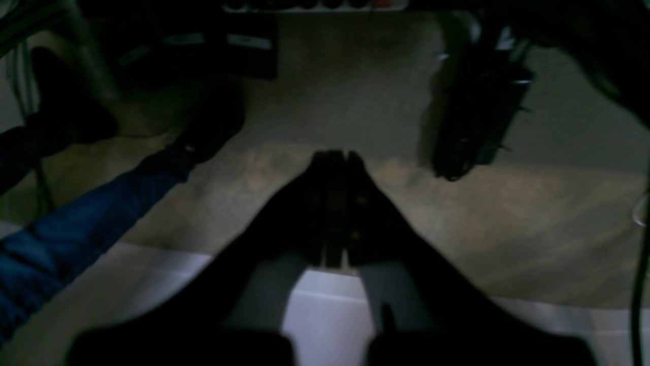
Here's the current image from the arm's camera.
hey which is further back, the spot at pixel 418,84 or the spot at pixel 181,225
spot at pixel 181,225
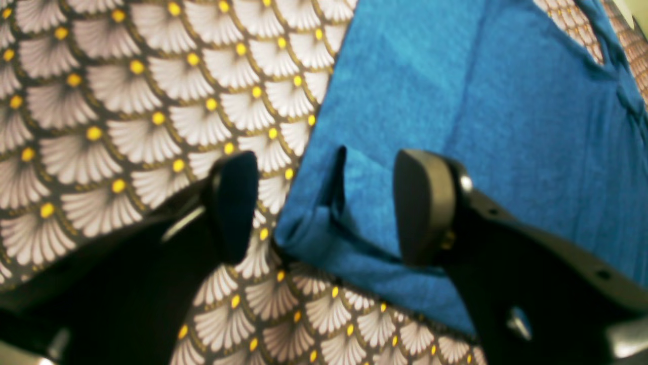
hey which is further back, the spot at pixel 373,198 or the spot at pixel 537,243
spot at pixel 373,198
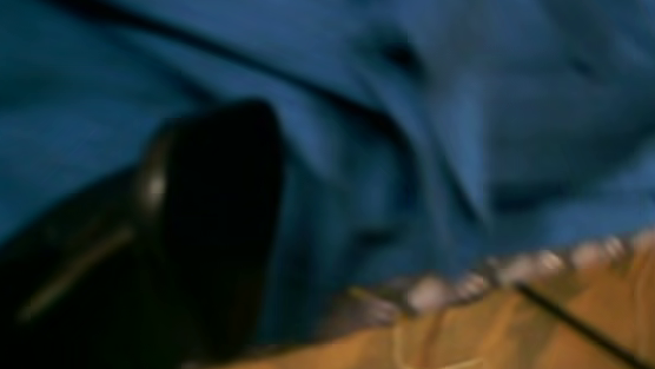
hey which is further back, the spot at pixel 0,160 or the spot at pixel 610,350
spot at pixel 610,350
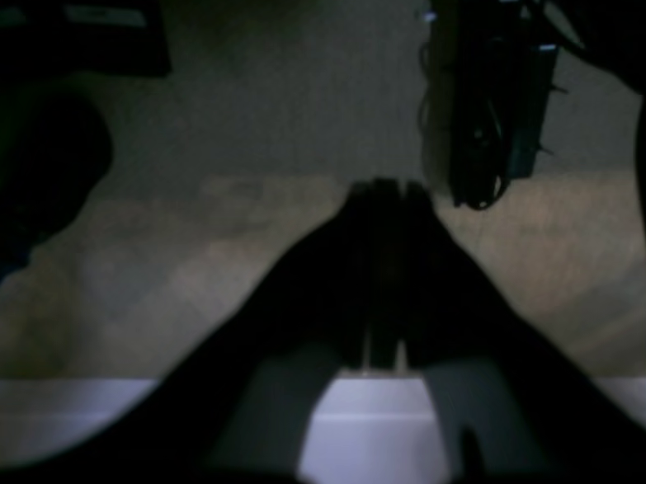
hey which is further back, the spot at pixel 271,25 or the spot at pixel 335,143
spot at pixel 335,143
